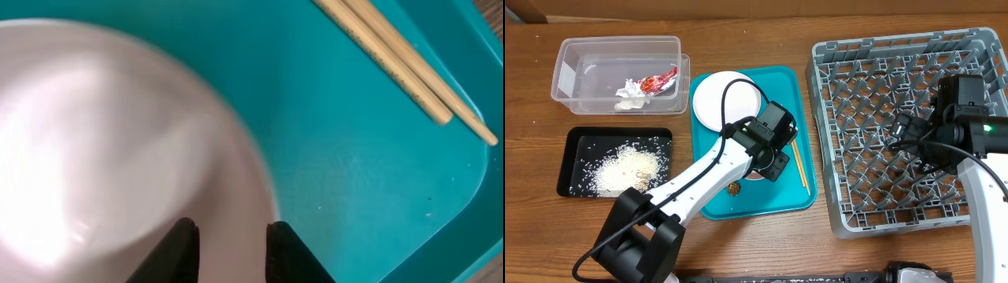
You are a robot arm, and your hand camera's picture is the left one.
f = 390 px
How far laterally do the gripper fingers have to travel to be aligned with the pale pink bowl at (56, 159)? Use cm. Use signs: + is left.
6.4

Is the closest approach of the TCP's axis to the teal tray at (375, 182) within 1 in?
no

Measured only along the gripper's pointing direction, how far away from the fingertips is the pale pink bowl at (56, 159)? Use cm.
4.5

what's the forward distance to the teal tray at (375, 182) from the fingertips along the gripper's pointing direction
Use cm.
6.1

